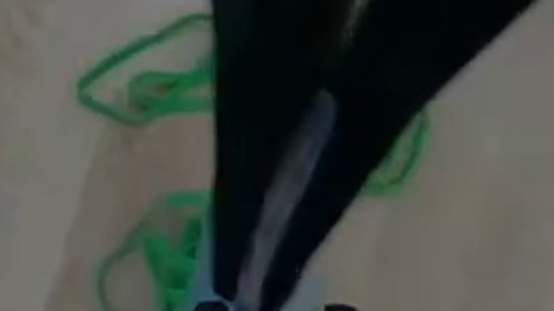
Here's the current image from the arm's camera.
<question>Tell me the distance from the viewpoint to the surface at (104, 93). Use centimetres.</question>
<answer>30.7</answer>
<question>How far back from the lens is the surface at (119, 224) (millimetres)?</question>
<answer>296</answer>
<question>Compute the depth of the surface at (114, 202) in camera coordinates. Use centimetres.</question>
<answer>29.8</answer>
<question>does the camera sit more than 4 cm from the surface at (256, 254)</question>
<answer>Yes.</answer>
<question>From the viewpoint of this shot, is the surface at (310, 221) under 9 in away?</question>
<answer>Yes.</answer>
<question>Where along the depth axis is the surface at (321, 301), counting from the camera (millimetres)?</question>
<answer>305</answer>
